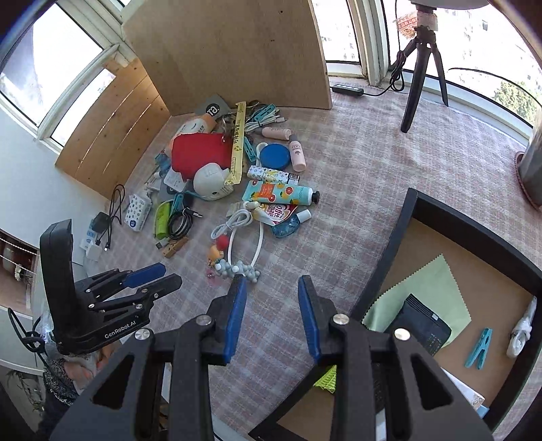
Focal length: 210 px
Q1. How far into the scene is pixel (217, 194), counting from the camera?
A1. 13.1 in

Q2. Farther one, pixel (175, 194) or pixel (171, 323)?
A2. Pixel (175, 194)

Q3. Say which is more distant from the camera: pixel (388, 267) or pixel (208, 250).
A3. Pixel (208, 250)

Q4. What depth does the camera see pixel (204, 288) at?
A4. 12.0 in

